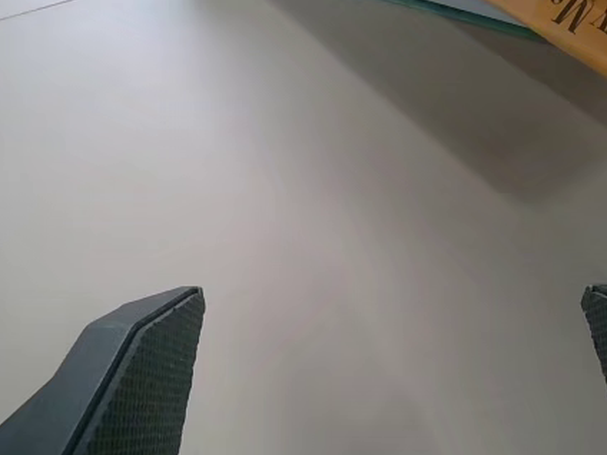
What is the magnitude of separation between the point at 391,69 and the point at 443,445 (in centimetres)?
14.7

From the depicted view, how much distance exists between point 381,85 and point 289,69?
0.037m

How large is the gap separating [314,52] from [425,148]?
0.217 feet

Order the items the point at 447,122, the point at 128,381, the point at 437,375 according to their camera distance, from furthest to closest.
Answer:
the point at 447,122 > the point at 437,375 > the point at 128,381

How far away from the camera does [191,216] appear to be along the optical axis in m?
0.182

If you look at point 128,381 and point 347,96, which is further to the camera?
point 347,96

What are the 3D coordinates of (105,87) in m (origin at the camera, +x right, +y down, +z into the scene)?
(-0.074, -0.052, 0.221)

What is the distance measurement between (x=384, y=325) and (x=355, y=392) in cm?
2.2

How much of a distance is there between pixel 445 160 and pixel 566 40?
2.05 inches

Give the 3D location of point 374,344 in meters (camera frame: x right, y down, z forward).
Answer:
(0.019, 0.032, 0.153)

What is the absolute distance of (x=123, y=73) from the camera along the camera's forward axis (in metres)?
0.226

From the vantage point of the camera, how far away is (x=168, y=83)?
0.728 ft

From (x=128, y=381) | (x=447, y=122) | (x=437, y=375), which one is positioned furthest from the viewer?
(x=447, y=122)

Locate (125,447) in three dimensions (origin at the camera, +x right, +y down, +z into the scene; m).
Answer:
(-0.021, 0.026, 0.067)

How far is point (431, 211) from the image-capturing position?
18.2 cm

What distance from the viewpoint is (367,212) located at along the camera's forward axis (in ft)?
0.597

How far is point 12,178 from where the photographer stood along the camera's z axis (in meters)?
0.195

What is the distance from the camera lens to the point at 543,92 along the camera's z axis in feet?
0.699

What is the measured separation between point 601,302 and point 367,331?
0.239 ft

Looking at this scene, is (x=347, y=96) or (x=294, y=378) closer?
(x=294, y=378)

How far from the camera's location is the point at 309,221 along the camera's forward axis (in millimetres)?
180

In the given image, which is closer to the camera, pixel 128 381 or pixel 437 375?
pixel 128 381

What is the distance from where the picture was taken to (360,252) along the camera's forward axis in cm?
17.2
